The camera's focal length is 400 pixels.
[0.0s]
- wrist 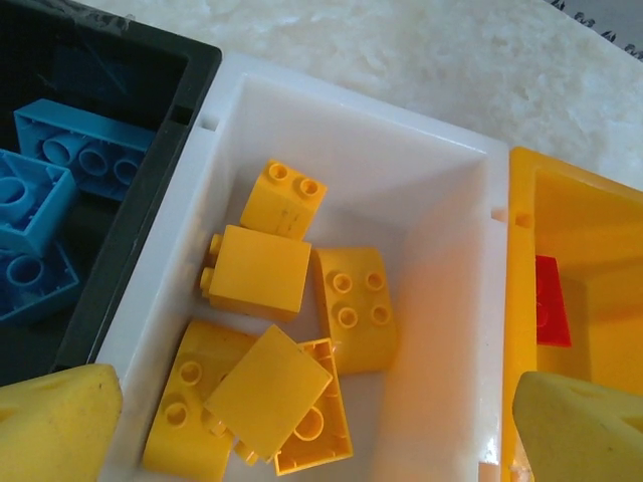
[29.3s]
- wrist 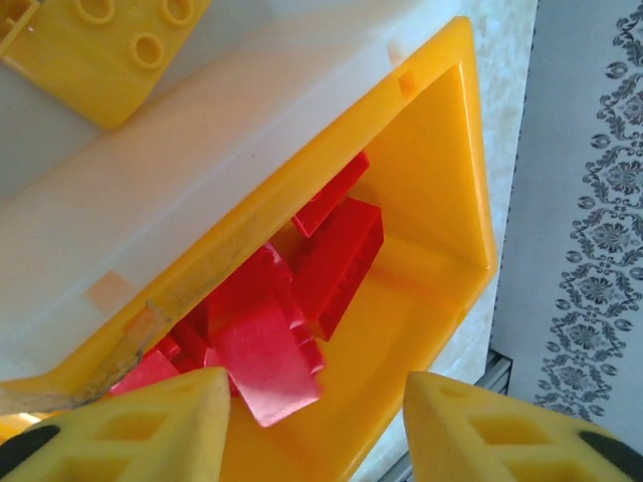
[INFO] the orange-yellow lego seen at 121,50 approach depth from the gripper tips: 2 in.
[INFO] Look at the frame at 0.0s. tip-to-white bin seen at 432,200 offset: Right by 2 in, up by 0 in, forward by 4 in.
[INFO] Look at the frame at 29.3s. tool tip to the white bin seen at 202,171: 2 in.
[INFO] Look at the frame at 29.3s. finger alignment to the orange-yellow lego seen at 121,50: Left by 2 in, up by 3 in.
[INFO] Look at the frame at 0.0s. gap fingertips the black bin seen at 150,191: 3 in.
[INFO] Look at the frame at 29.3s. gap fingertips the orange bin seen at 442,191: 4 in.
